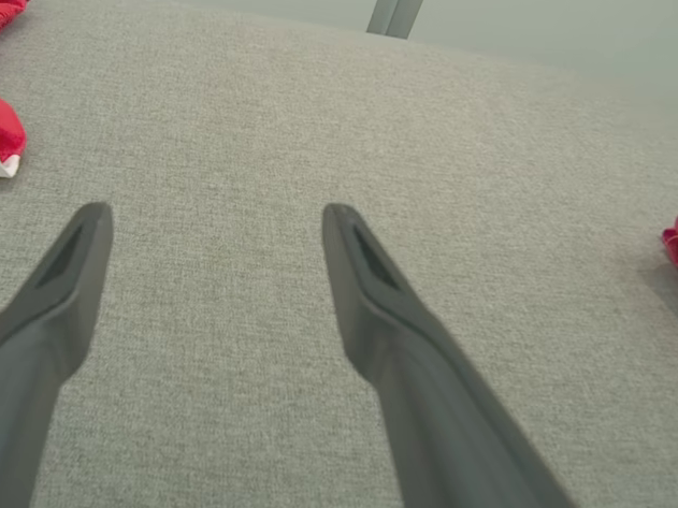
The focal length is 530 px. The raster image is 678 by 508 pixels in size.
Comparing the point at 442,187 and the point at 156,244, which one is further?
the point at 442,187

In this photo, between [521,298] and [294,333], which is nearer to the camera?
[294,333]

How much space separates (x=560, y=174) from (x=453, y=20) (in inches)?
16.81

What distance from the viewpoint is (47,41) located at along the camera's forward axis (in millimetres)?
284

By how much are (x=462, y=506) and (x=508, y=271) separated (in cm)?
21.3

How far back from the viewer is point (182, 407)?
0.175 m

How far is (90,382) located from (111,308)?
0.029 meters

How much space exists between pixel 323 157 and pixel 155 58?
0.129 meters

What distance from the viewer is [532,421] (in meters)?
0.221

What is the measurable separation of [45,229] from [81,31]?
0.184 metres

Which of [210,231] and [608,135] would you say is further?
[608,135]

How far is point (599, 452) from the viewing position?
0.225 metres

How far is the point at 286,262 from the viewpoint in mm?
227

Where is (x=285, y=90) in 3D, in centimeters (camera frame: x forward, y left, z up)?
(32.2, 3.2, 10.1)

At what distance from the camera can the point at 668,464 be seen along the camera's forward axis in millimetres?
233

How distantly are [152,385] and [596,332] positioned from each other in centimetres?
19.2

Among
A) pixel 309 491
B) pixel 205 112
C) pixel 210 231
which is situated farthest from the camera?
pixel 205 112

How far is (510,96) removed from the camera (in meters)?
0.407

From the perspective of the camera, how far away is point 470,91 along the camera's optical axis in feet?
1.289

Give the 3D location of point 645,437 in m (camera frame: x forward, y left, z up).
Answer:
(0.237, -0.112, -0.068)

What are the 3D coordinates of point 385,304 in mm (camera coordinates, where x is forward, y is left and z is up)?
(89, -7, -8)

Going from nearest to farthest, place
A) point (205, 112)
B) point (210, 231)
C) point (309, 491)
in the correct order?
point (309, 491), point (210, 231), point (205, 112)

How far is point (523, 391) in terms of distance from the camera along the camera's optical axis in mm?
229
